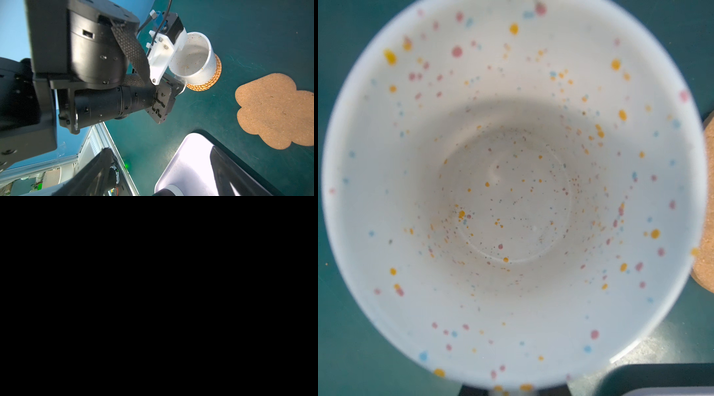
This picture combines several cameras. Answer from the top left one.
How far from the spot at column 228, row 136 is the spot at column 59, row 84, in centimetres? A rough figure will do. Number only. 30
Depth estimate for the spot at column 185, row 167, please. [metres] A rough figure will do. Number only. 0.28
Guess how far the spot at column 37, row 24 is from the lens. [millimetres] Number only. 65
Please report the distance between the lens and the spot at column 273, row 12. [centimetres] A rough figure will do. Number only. 23
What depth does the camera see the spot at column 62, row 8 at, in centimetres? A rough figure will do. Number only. 7
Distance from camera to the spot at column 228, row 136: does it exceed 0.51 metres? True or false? false
